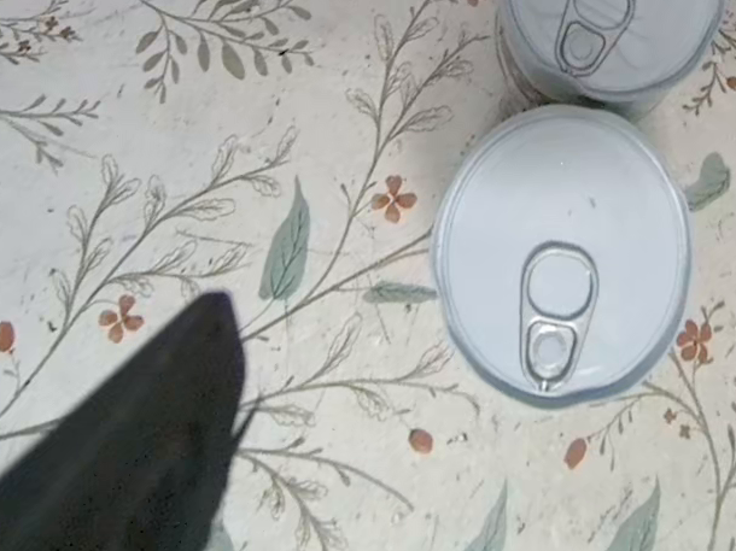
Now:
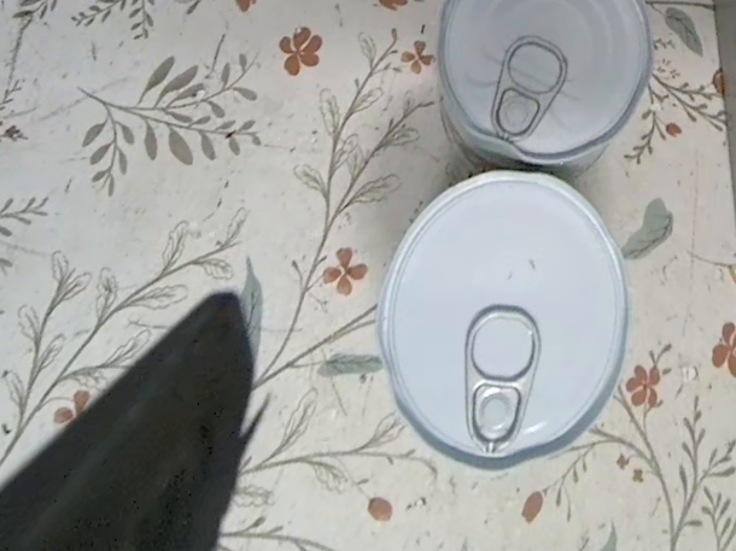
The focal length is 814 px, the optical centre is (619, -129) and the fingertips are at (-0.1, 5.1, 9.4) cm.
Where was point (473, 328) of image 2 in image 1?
[529, 263]
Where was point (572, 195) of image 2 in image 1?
[635, 136]
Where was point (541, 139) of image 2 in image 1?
[605, 76]
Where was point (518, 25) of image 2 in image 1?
out of view
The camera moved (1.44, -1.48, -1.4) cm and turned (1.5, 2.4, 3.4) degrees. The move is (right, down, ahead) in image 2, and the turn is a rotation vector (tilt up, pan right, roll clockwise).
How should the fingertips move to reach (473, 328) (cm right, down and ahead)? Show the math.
In image 1: (529, 263)
Lens distortion: small
With the camera's turn undone = (529, 263) rotated by (-1.5, -2.4, -3.4) degrees = (517, 297)
Shift in x = 517 - 473 = 44 px
Pixels from centre = 517 - 619 = -102 px
Depth = (focal length × move right - pixels from centre × move ahead) / shift = (814 × 1.44 - (-102) × (-1.4)) / 44 = (1172.16 - 142.8) / 44 = 1029.36 / 44 = 23.4 cm
Right of the camera ≈ -4.2 cm
Down from the camera ≈ 12.3 cm
Offset = (right, down, depth) - fingertips = (-4.2, 12.3, 23.4) - (-0.1, 5.1, 9.4) = (-4.1, 7.2, 14.0) cm
Between the fingers? no
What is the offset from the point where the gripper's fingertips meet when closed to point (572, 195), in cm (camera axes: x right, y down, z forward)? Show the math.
In image 1: (635, 136)
Lens distortion: small
With the camera's turn undone = (635, 136) rotated by (-1.5, -2.4, -3.4) degrees = (617, 159)
Shift in x = 617 - 572 = 45 px
Pixels from centre = 617 - 619 = -2 px
Depth = (focal length × move right - pixels from centre × move ahead) / shift = (814 × 1.44 - (-2) × (-1.4)) / 45 = (1172.16 - 2.8) / 45 = 1169.36 / 45 = 26.0 cm
Right of the camera ≈ -1.5 cm
Down from the camera ≈ 9.7 cm
Offset = (right, down, depth) - fingertips = (-1.5, 9.7, 26.0) - (-0.1, 5.1, 9.4) = (-1.4, 4.6, 16.6) cm
Between the fingers? no
